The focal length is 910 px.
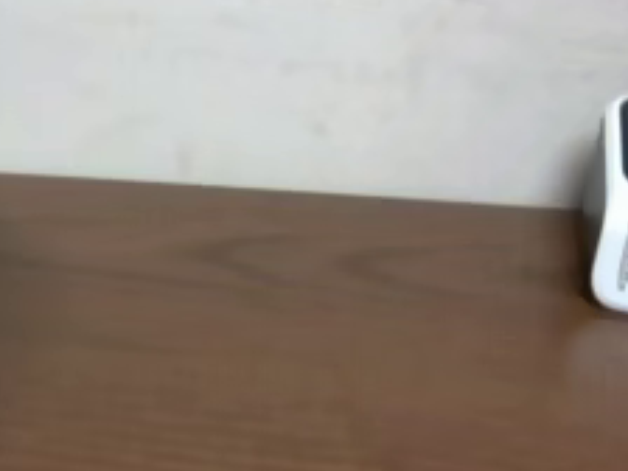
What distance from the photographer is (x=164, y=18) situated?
1.880 ft

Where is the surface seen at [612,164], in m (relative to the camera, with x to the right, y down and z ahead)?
(0.158, -0.037, 0.518)

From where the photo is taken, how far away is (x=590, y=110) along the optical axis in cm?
61.0

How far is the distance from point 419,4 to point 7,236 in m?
0.28

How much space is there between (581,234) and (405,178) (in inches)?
4.60

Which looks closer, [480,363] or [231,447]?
[231,447]

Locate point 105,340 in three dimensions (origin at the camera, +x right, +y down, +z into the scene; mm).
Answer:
(-103, 51, 435)

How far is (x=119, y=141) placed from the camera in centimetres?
60.4

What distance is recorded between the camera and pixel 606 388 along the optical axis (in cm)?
44.2

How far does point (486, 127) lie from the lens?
0.61 meters

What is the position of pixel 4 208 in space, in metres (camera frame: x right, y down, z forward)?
(-0.195, -0.017, 0.559)

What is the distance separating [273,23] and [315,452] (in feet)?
0.98

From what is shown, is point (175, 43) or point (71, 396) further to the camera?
point (175, 43)

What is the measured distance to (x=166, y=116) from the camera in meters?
0.60

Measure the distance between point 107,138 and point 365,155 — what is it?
0.17m

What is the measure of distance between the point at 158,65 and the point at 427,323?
0.798 ft

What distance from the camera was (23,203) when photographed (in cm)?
56.6

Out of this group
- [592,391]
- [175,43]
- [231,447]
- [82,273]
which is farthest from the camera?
[175,43]

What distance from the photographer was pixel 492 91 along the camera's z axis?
60.2 centimetres

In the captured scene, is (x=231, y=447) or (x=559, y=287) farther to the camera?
(x=559, y=287)

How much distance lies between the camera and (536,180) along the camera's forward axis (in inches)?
24.75

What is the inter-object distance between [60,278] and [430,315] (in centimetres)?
19.9

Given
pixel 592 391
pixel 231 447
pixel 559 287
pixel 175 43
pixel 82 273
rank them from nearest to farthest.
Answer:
pixel 231 447 → pixel 592 391 → pixel 82 273 → pixel 559 287 → pixel 175 43
